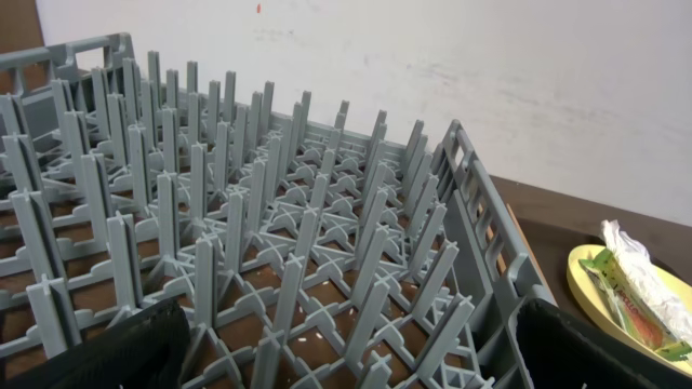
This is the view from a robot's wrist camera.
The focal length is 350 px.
Q1. how far left or right do the fingers have to go to be in line with the snack wrapper
Give it in centimetres. A rough figure will do.
A1. Laterally, the snack wrapper lies away from the gripper tips by 31 cm to the right.

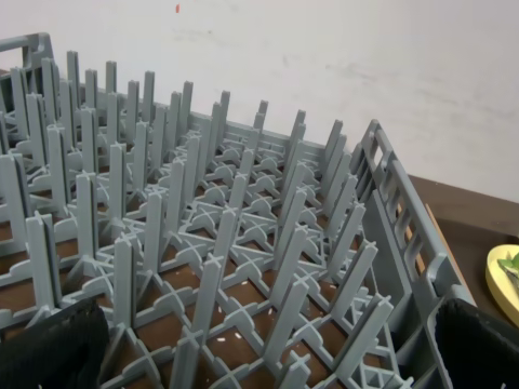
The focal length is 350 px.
Q2. how far left or right do the fingers have to go to be in line with the yellow plate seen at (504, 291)
Give it in centimetres. A rough figure will do.
A2. Laterally, the yellow plate lies away from the gripper tips by 26 cm to the right.

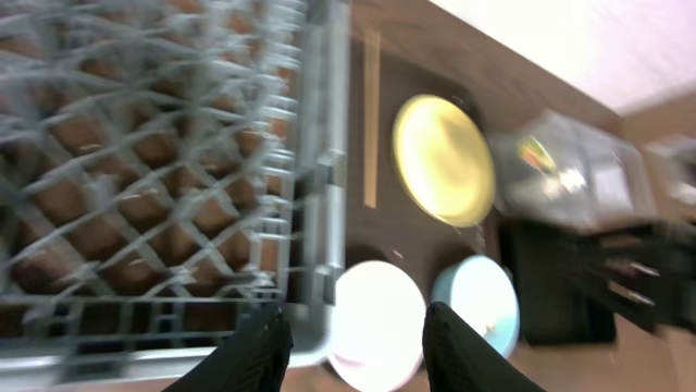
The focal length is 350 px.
Q3. how far left or right do the fingers have to go to be in line with the yellow plate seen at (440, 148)
Give it in centimetres. A rough figure will do.
A3. Laterally, the yellow plate lies away from the gripper tips by 13 cm to the right.

